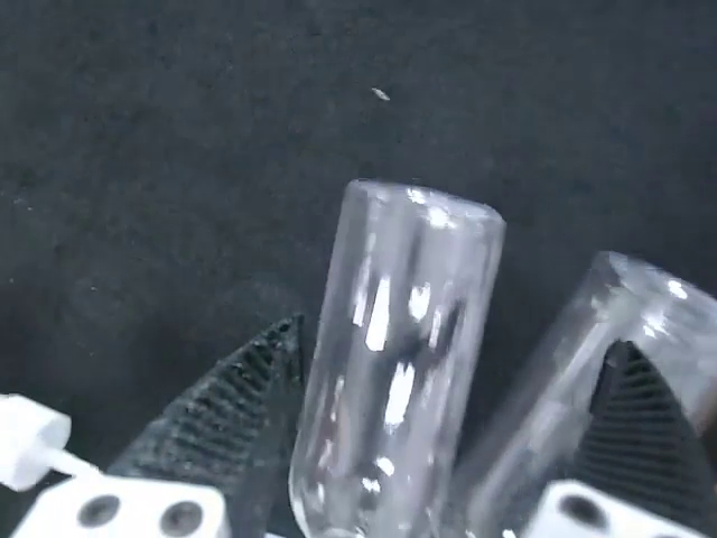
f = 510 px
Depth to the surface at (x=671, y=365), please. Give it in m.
0.133 meters

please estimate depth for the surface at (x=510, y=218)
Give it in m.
0.149 meters

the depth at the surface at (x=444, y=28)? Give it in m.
0.145 meters

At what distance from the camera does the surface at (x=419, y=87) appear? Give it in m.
0.147 meters

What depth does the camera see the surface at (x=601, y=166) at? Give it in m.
0.148 meters

